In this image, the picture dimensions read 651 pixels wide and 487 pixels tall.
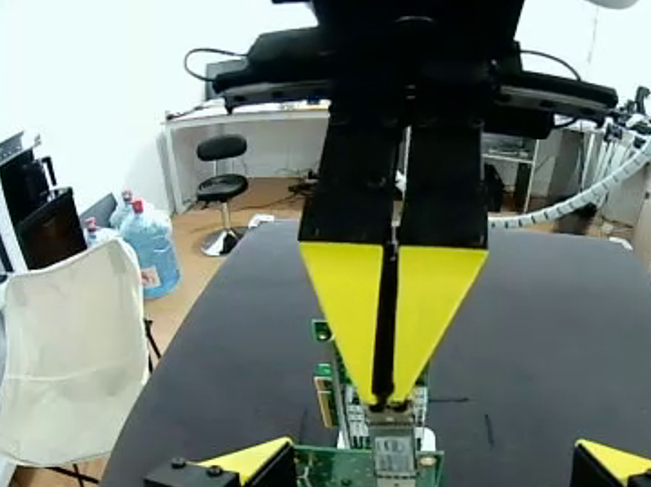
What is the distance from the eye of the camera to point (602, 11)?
6.402ft

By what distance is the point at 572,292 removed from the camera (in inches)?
17.12

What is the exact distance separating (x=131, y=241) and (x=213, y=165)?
1394mm

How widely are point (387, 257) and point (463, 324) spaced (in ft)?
1.125

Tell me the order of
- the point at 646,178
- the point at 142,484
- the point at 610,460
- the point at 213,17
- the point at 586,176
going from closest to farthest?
the point at 610,460, the point at 142,484, the point at 646,178, the point at 586,176, the point at 213,17

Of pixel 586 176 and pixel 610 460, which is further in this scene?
pixel 586 176

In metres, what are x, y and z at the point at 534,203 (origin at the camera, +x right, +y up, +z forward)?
(1.501, 0.339, 2.501)

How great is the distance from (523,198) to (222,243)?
204.2 centimetres

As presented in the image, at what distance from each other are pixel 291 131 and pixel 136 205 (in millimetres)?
1518

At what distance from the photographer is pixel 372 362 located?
0.092 meters

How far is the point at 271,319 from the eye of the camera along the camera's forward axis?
17.41 inches

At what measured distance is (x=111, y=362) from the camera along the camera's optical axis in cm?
91.4

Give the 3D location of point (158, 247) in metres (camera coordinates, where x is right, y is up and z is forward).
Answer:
(-0.853, 0.013, 1.809)

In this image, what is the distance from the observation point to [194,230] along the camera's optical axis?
8.469 feet

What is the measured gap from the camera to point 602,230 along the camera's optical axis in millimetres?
2081

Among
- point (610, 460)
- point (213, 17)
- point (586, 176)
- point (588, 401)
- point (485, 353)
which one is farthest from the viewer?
point (213, 17)

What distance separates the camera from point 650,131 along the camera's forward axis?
142.4cm

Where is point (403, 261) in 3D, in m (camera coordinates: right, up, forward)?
(0.019, -0.004, 0.094)

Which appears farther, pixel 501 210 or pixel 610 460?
pixel 501 210

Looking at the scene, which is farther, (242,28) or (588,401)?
(242,28)

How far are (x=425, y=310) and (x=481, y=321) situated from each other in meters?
0.356

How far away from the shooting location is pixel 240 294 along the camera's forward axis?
0.494 meters

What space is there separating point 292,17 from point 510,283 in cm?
289.5
